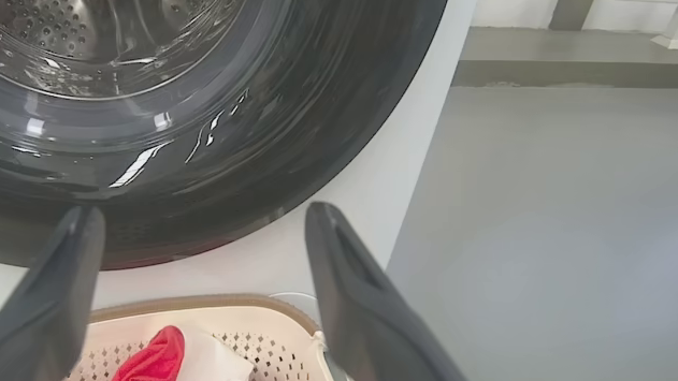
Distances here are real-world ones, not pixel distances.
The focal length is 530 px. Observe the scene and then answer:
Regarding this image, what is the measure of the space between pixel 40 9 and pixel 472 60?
49.96 inches

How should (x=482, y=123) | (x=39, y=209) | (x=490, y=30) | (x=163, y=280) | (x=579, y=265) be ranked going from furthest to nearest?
(x=490, y=30)
(x=482, y=123)
(x=579, y=265)
(x=163, y=280)
(x=39, y=209)

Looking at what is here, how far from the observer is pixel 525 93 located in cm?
154.1

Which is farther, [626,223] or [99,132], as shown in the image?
[626,223]

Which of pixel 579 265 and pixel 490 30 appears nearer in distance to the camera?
pixel 579 265

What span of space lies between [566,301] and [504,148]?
0.455 meters

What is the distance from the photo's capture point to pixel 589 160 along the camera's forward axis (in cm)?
128.3

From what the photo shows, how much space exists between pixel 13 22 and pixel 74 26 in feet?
0.156

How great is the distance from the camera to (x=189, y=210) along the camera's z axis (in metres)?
0.404

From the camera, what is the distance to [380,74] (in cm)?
39.5

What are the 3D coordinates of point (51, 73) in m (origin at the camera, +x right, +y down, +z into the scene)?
(-0.231, -0.096, 0.384)

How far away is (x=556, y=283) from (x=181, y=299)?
0.626m

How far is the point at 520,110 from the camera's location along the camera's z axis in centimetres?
145.0

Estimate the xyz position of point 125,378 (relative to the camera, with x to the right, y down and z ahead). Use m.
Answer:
(-0.183, 0.167, 0.432)

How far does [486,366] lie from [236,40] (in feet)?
1.816

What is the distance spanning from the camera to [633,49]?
1.750 metres

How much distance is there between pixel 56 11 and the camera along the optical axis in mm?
361

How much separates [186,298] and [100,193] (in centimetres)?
18.4

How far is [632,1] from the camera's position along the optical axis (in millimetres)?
1769

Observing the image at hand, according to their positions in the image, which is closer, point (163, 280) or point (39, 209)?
point (39, 209)

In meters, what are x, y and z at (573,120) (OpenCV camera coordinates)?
(0.563, -0.174, 1.445)

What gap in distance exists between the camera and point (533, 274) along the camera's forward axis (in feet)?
3.028

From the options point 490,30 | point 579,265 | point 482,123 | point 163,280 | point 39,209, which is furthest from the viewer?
point 490,30
